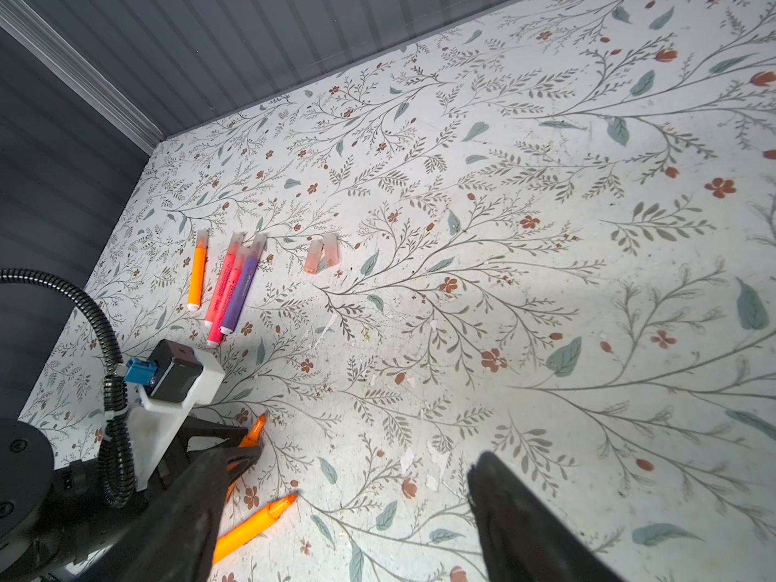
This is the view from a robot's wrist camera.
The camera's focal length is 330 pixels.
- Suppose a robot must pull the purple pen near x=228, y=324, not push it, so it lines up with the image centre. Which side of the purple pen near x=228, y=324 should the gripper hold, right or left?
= right
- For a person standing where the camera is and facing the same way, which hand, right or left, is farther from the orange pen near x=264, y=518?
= right
